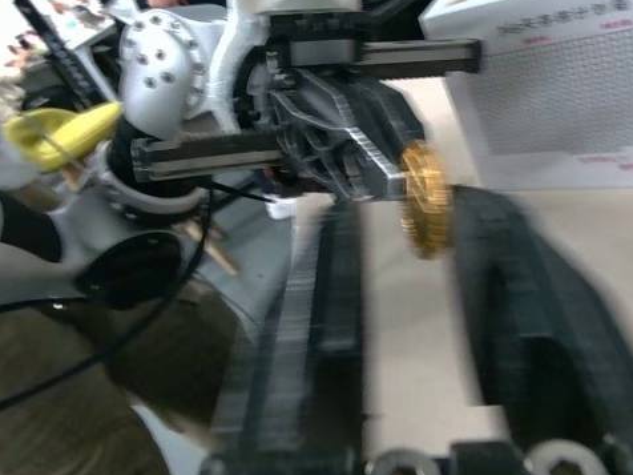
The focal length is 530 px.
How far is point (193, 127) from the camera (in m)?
0.295
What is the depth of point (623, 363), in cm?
6.2
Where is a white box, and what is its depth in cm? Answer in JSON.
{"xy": [601, 13], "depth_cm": 28.1}
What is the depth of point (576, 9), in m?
0.288
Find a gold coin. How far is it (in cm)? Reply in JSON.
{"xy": [427, 206], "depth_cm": 8.9}
